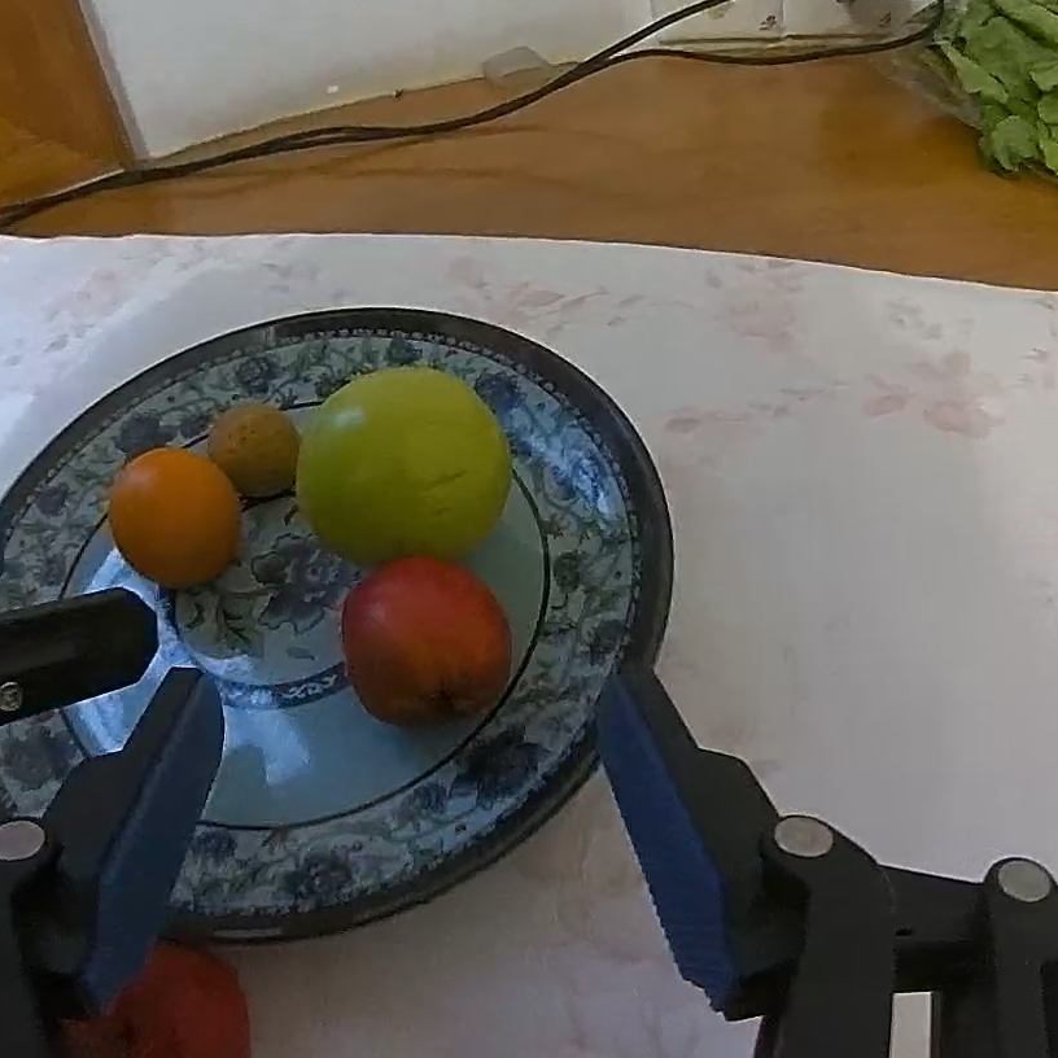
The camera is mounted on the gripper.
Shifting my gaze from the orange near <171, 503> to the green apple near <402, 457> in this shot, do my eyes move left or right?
Right.

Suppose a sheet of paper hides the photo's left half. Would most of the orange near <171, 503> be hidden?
Yes.

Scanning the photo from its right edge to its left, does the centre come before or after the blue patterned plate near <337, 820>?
Before.

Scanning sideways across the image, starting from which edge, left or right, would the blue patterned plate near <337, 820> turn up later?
Right.

